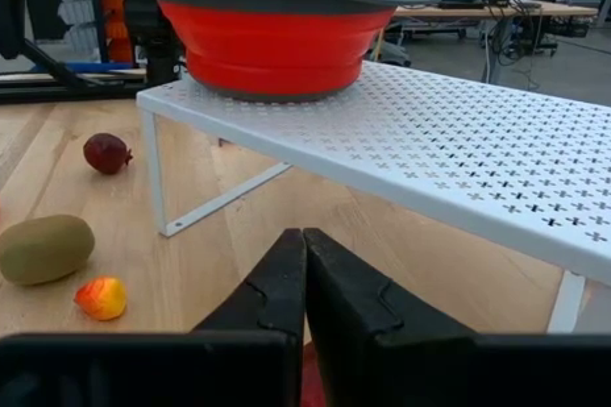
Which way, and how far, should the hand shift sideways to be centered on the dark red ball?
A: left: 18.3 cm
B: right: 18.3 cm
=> A
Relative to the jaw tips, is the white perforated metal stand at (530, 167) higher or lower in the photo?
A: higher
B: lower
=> A
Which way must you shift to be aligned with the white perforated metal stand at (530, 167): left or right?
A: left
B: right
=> B
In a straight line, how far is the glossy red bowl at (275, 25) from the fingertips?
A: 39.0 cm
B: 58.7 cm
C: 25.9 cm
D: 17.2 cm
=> D
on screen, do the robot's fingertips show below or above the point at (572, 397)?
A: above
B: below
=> A
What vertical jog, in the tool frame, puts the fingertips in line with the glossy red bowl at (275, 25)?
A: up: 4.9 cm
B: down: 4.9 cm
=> A
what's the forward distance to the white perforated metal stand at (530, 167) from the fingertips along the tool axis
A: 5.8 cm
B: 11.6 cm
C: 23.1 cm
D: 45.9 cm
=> B
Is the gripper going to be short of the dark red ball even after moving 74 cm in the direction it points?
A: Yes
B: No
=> B
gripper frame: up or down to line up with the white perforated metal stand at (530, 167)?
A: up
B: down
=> B
